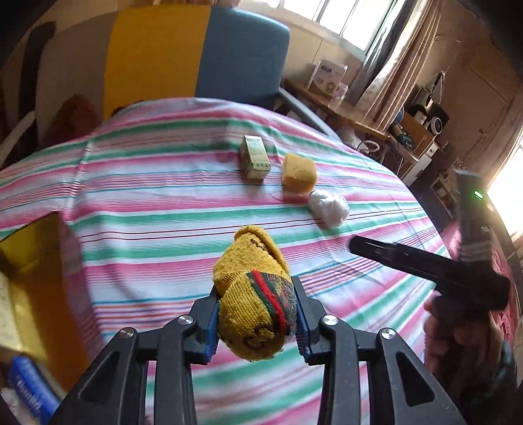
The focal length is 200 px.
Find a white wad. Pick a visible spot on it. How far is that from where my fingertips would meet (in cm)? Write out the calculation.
Where the fingertips would meet: pixel (257, 281), depth ≈ 13.1 cm
White wad: pixel (328, 206), depth ≈ 29.1 cm
Forward = object depth - fingertip depth = 29.1 - 13.1 = 16.0 cm
Right of the fingertips ≈ 10.8 cm
Down from the fingertips ≈ -6.8 cm
Straight-line distance = √(forward² + right² + down²) = √(16.0² + 10.8² + (-6.8)²) = 20.5 cm
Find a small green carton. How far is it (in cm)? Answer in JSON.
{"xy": [256, 161], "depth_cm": 28.9}
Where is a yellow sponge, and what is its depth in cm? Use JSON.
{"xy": [298, 173], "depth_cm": 30.5}
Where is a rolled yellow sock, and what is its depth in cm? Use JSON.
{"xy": [255, 294], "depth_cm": 8.5}
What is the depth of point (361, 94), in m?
1.141
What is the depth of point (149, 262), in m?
0.186
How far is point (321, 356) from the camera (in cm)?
6.1
